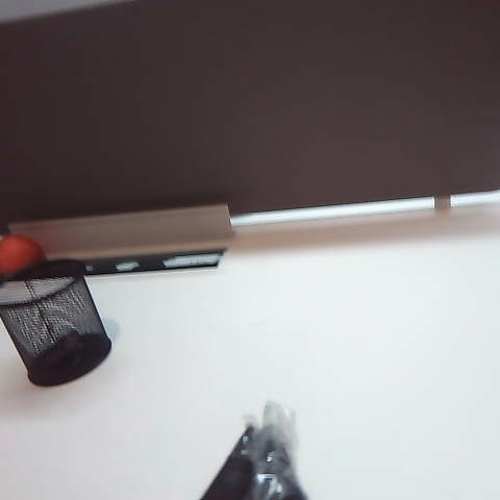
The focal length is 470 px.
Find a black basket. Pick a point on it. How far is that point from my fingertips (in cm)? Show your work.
Where the fingertips would meet: pixel (261, 432), depth ≈ 9.6 cm
Black basket: pixel (44, 304), depth ≈ 43.5 cm
Forward = object depth − fingertip depth = 43.5 − 9.6 = 33.9 cm
Right of the fingertips ≈ -23.0 cm
Down from the fingertips ≈ 1.4 cm
Distance = √(forward² + right² + down²) = √(33.9² + (-23.0)² + 1.4²) = 41.0 cm
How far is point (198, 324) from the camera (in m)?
0.531
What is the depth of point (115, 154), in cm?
72.0
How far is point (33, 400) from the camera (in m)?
0.453
